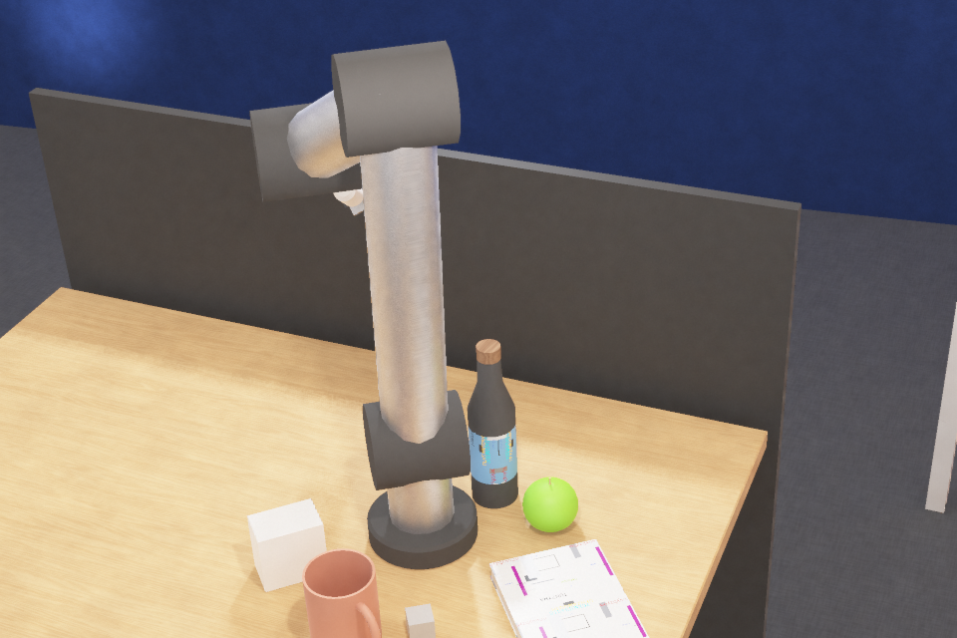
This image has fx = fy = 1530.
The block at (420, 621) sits 1.75 metres from the camera.
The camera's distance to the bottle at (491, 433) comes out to 1.89 metres.
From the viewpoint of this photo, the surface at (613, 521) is 1.92 metres away.
